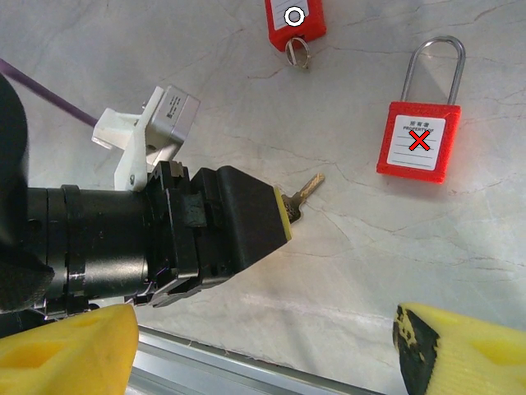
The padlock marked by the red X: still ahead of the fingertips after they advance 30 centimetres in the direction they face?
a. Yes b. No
b
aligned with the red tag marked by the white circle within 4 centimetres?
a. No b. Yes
a
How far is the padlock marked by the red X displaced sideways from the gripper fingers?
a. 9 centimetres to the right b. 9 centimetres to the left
a
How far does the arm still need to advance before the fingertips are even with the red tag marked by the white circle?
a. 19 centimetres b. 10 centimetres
a
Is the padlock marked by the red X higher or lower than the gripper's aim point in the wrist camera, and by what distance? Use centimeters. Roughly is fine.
2 centimetres up
